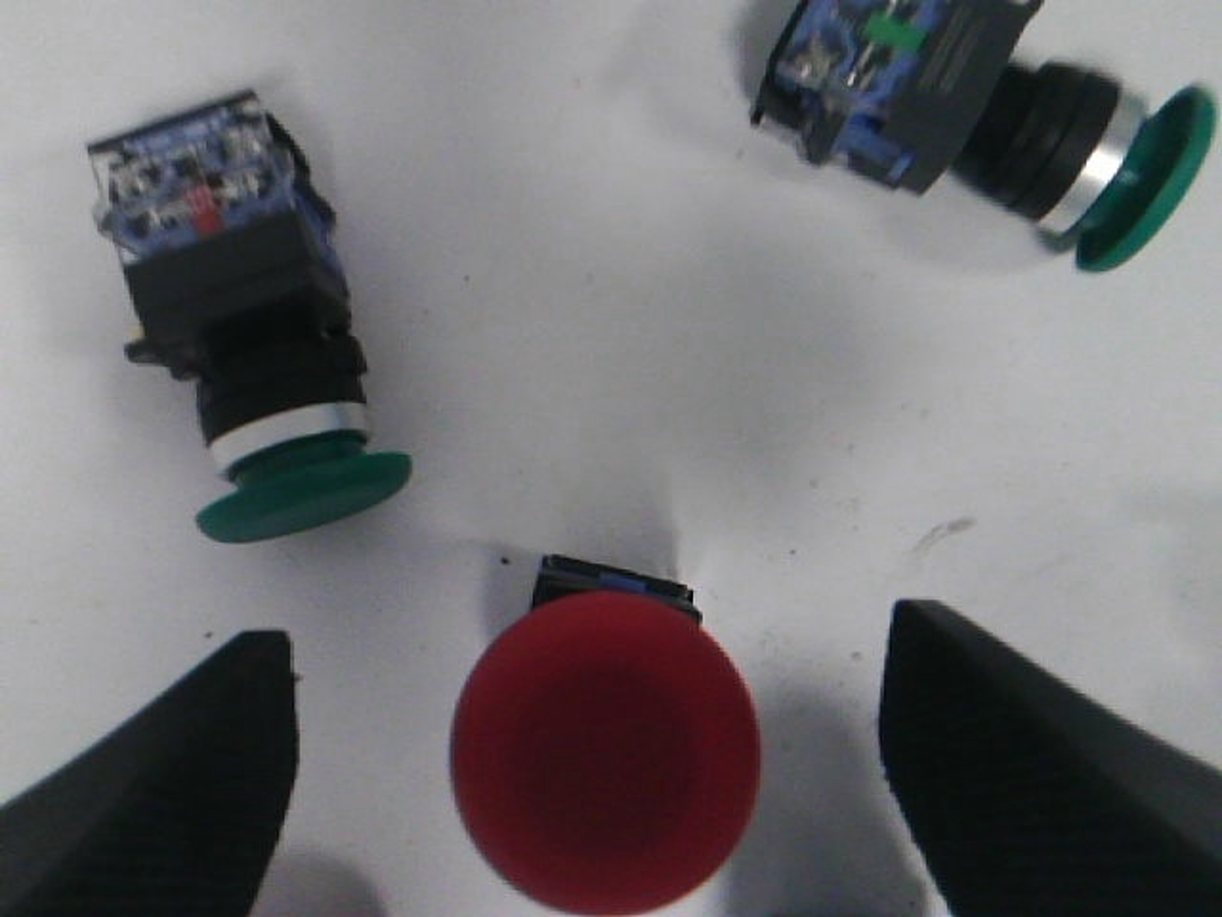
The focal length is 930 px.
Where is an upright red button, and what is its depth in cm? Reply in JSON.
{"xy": [606, 770], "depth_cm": 11.3}
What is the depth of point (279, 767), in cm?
9.8
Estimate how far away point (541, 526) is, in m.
0.191
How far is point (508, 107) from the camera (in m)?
0.202
